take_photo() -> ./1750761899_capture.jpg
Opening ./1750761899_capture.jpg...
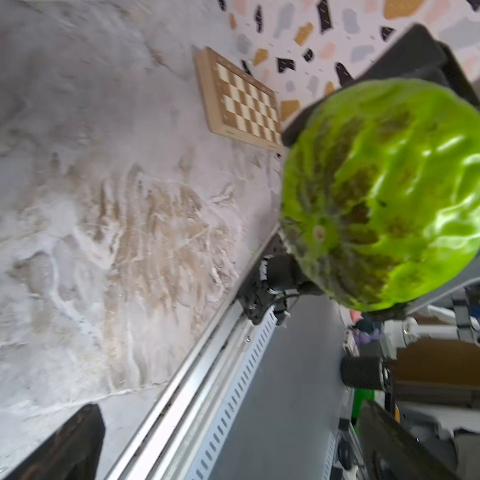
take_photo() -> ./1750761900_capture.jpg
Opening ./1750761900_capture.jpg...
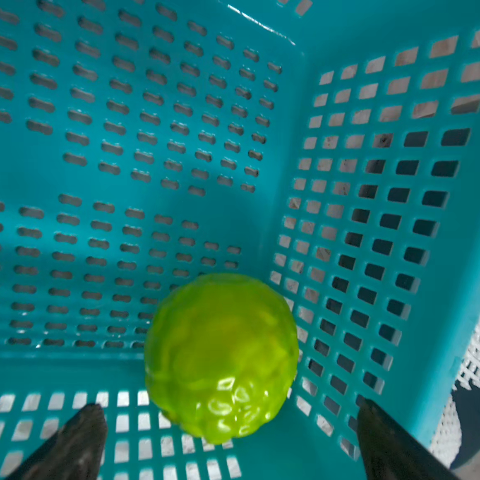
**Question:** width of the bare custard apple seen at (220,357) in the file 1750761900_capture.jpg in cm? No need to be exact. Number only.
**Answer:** 7

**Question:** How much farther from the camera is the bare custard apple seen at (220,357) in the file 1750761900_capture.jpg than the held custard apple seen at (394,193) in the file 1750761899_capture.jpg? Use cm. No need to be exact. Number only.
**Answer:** 3

